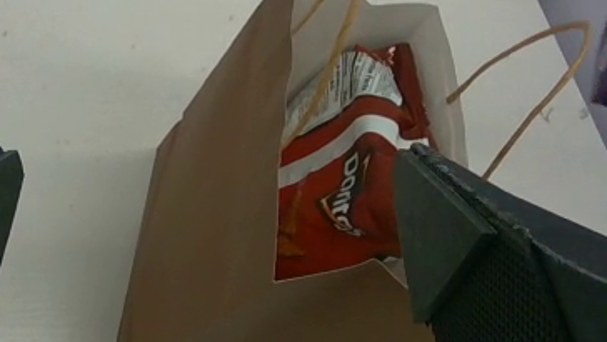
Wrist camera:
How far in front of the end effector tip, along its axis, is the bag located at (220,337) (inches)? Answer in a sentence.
The forward offset of the bag located at (220,337) from the gripper's fingertips along the tool axis is 1.9 in.
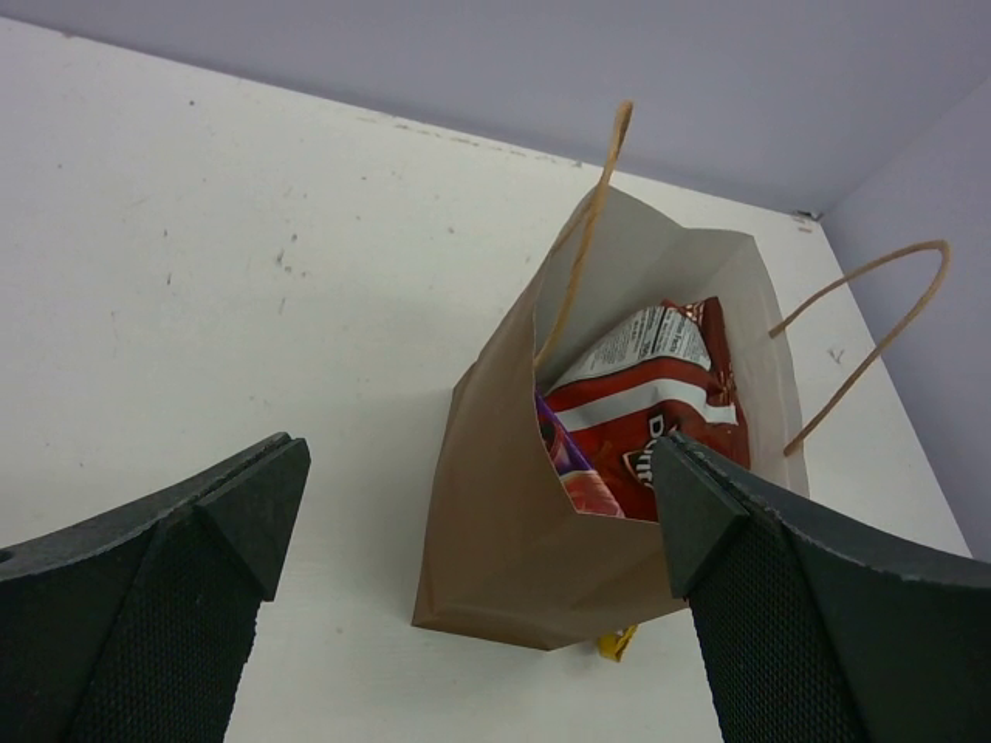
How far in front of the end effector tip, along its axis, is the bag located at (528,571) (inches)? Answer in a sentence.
The forward offset of the bag located at (528,571) from the gripper's fingertips along the tool axis is 1.8 in.
